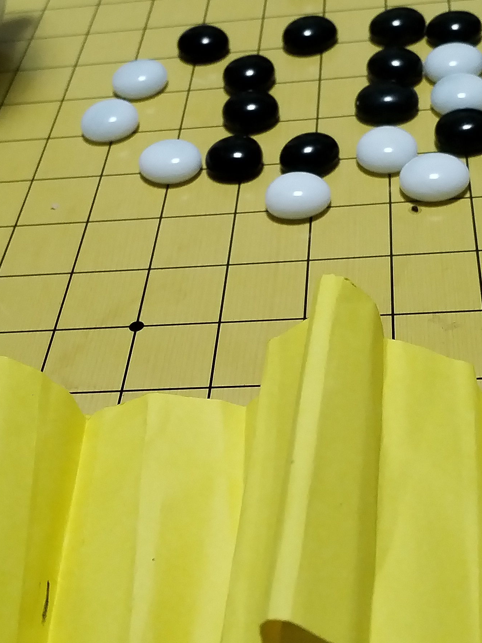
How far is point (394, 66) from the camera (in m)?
0.367
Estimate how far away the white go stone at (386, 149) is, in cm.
33.7
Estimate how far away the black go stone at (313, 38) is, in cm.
39.6
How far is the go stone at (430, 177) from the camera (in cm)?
32.3
